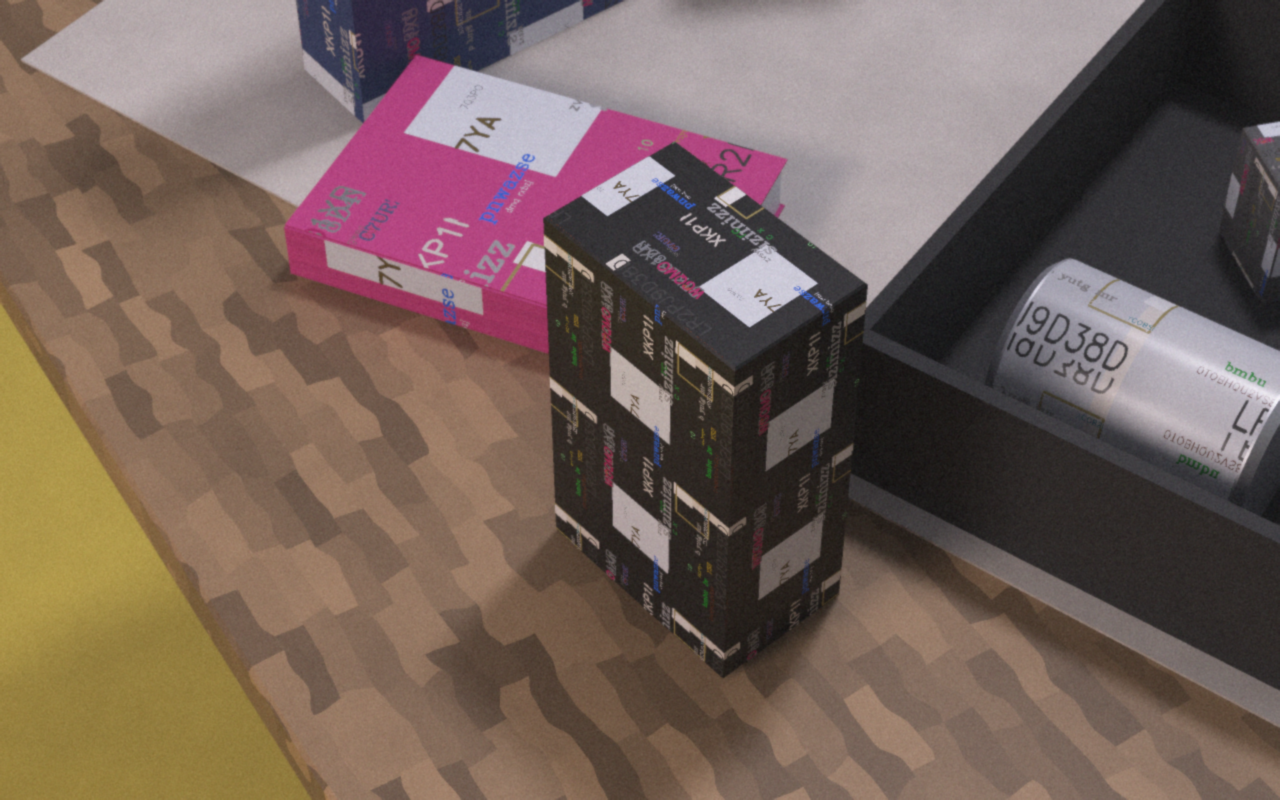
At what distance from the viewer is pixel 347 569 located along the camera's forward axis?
0.946 meters

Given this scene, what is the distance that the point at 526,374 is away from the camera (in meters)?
1.017

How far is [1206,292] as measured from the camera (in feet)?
3.424

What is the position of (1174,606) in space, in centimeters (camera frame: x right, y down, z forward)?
(20.0, 7.7, 91.0)

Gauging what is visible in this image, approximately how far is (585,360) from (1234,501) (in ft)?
0.818

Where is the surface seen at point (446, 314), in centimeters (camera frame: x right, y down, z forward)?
(-8.2, -3.6, 103.3)

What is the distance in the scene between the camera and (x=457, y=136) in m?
1.075

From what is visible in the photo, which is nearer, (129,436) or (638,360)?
(638,360)

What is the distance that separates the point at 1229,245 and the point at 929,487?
0.674 feet

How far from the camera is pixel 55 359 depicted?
3.360 feet

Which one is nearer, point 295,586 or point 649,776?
point 649,776

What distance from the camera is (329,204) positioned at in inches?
41.16

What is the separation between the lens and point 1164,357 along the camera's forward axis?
91.7 centimetres

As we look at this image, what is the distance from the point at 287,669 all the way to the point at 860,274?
310 mm

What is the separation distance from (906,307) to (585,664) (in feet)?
0.616

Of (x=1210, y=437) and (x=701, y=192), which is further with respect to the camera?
(x=1210, y=437)

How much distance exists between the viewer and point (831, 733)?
89.3 centimetres
